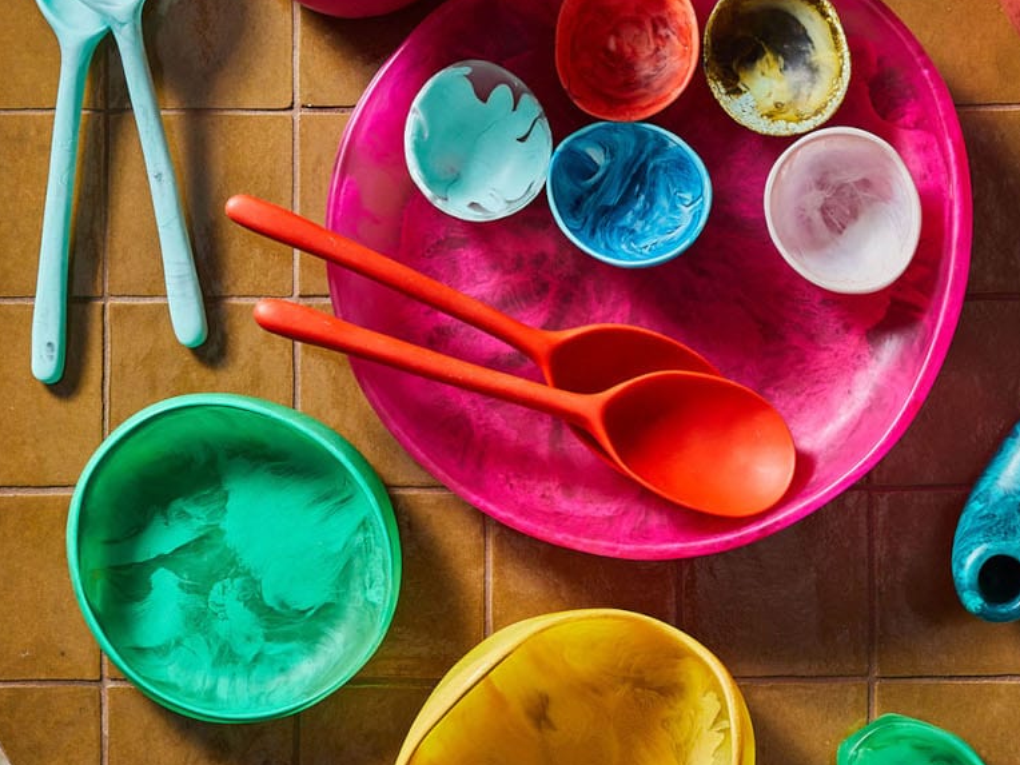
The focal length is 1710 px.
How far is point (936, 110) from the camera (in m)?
0.875
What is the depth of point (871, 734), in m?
0.888
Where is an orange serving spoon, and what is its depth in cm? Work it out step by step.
Position in the image: (625, 415)
Opposite edges: (255, 310), (793, 467)
Apparent size = √((793 − 255)² + (467 − 310)²) = 560 px
Physical size ≈ 28.7 cm
Distance = focal length × physical size / apparent size = 1710 × 28.7 / 560 = 87.6 cm
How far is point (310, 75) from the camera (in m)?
0.906
